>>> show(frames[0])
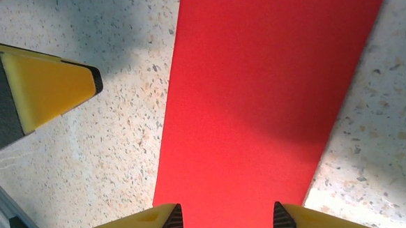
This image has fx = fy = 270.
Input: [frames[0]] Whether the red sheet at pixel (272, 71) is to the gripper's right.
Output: yes
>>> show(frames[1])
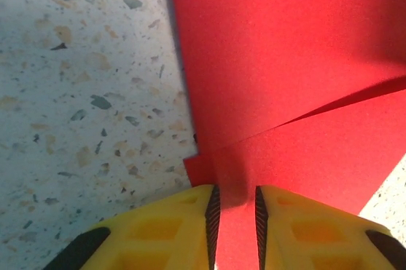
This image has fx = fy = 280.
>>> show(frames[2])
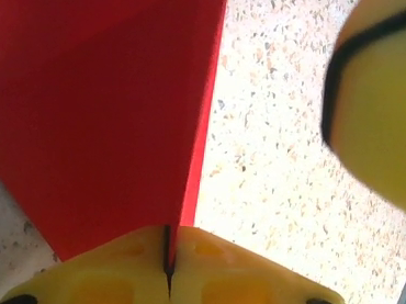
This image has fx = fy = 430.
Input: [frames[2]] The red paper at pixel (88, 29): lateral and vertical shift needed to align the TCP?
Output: 20 mm to the left, then 40 mm up
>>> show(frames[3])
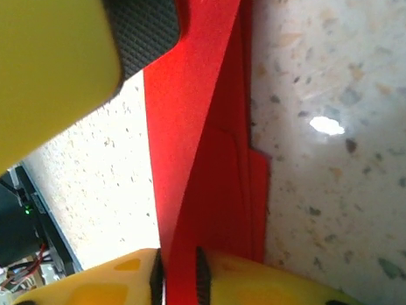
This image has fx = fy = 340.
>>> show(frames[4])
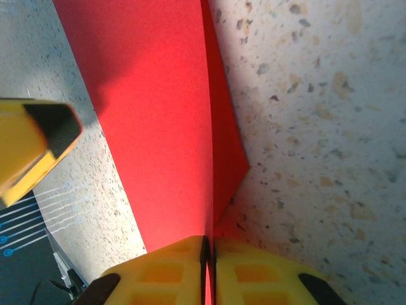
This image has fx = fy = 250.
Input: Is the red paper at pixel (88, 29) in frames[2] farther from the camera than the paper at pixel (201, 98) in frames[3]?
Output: yes
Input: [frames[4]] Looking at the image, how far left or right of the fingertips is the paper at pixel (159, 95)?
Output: 19 mm to the left
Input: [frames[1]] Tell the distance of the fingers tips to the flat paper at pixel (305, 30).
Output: around 59 mm
